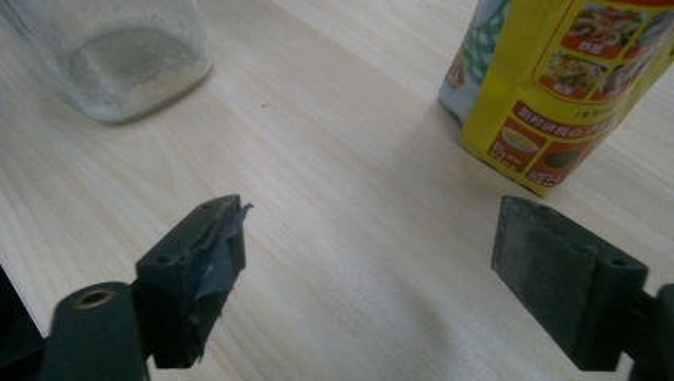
Prompt: How far does the camera sit from the spot at pixel x=209, y=121 in centimeters?
Response: I'd say 17.2 centimetres.

Prompt: How far does the seasoning bag at x=555, y=88 lie from the point of view of this shot in centimeters?
Response: It's about 11.4 centimetres away.

Prompt: Find the distance between the spot at pixel x=367, y=118 and the camera. In centimeters, please.
Response: Roughly 17.9 centimetres from the viewpoint.

Prompt: Who's closer to the camera, the spot at pixel x=69, y=356 or the spot at pixel x=248, y=313?
Response: The nearer one is the spot at pixel x=69, y=356.

Prompt: Could you estimate how far the spot at pixel x=646, y=253 is from the camera in centimeters?
Response: About 14.8 centimetres.

Prompt: Where along the depth axis is the spot at pixel x=342, y=256, counting from the camera in centimeters?
Response: 13.9 centimetres, roughly.

Prompt: So how far away from us is the spot at pixel x=112, y=264 in this picture in centimeters?
Response: Maybe 13.2 centimetres.

